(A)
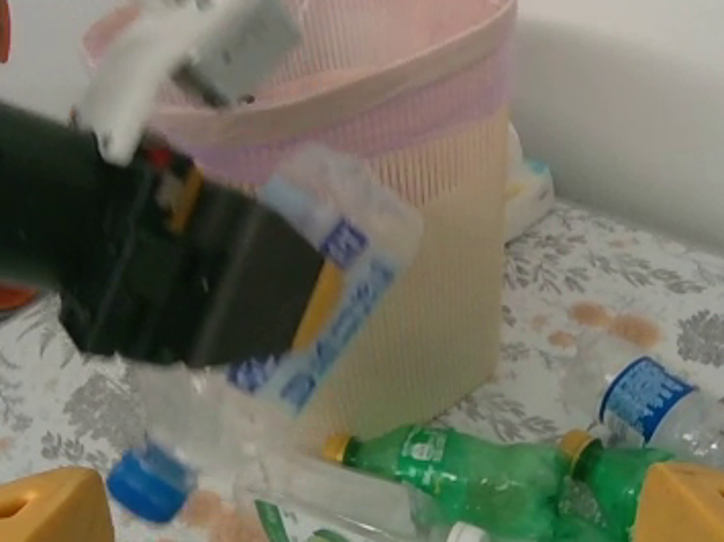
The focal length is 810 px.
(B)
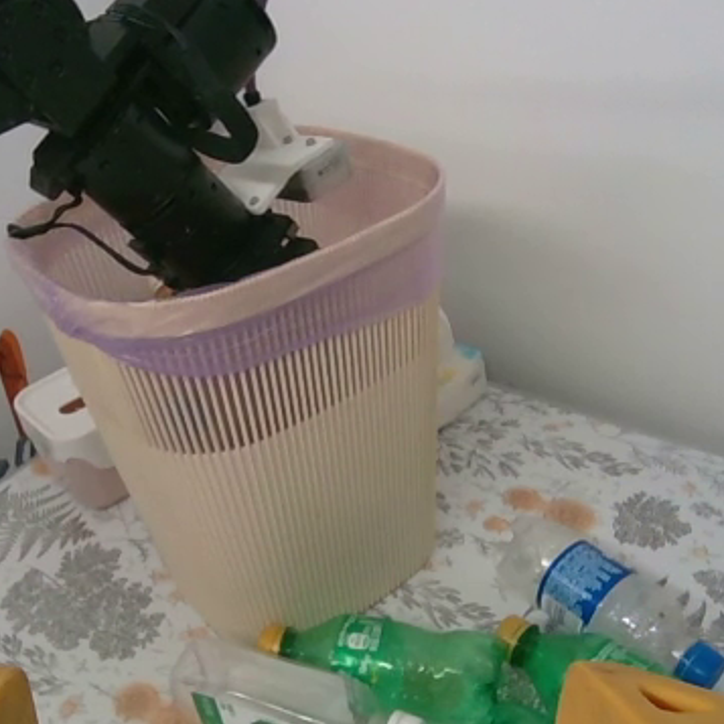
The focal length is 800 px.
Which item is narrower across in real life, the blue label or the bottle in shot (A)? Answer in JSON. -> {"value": "blue label"}
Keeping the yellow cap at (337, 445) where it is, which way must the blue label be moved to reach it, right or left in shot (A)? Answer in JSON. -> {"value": "left"}
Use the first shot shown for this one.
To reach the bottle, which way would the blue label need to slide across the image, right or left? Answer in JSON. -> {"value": "left"}
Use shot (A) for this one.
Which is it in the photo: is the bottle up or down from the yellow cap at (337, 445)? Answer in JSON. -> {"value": "down"}
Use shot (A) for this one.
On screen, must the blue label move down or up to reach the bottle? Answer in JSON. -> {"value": "down"}
